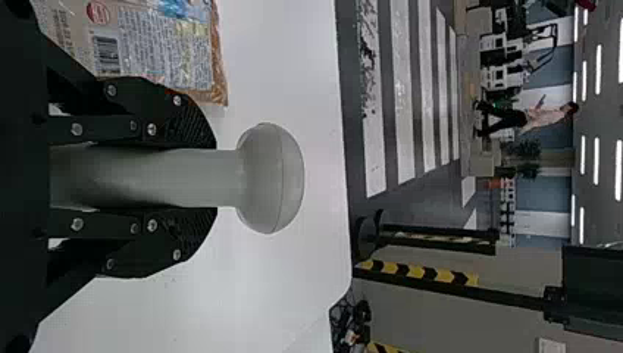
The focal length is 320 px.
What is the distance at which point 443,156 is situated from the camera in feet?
15.591

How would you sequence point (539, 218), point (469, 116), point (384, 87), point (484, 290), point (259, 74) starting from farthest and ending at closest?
point (539, 218) > point (469, 116) > point (384, 87) > point (484, 290) > point (259, 74)

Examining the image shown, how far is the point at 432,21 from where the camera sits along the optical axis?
4222mm

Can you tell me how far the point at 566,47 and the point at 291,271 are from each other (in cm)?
1479.9

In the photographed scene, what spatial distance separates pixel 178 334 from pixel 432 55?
4602 mm

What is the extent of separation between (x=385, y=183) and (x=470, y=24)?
15.127 feet

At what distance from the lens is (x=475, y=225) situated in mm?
7759

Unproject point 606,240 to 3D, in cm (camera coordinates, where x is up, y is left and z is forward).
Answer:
(-148.6, -658.0, 719.7)

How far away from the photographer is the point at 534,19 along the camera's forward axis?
1020.3 centimetres

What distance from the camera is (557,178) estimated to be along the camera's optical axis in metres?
11.890

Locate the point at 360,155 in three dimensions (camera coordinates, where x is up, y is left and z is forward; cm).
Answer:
(15.0, -33.2, 240.6)

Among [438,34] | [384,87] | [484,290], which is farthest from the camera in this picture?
[438,34]

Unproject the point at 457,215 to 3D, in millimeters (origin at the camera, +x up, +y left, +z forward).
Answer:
(-732, -2560, 5773)

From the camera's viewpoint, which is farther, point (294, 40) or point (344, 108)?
point (344, 108)

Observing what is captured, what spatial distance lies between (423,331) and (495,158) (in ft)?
20.876

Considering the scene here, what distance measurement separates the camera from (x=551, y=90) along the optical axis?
1161.9cm

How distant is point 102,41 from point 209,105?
13.4 centimetres

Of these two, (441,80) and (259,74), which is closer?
(259,74)

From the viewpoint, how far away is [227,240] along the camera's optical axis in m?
0.381

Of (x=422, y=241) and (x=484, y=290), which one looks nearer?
(x=484, y=290)

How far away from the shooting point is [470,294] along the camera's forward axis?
128.3 centimetres

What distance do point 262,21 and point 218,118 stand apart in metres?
0.161

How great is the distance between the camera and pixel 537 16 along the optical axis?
1013.8 centimetres
